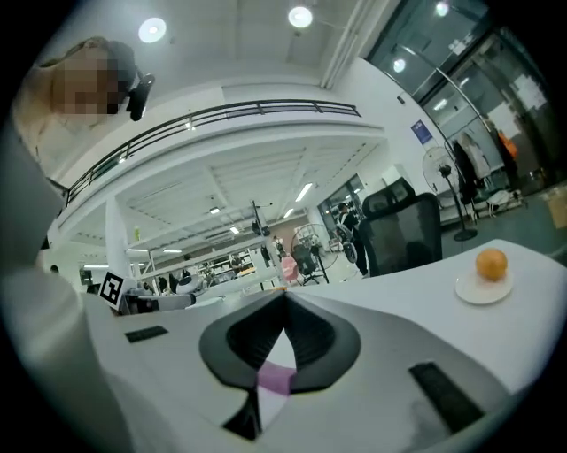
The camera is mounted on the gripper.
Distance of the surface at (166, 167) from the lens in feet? 4 feet, roughly.
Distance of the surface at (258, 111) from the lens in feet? 7 feet, roughly.
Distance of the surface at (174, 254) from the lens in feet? 13 feet, roughly.
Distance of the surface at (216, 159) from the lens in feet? 6 feet, roughly.
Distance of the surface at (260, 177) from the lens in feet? 10 feet, roughly.
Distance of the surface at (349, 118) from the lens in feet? 7 feet, roughly.
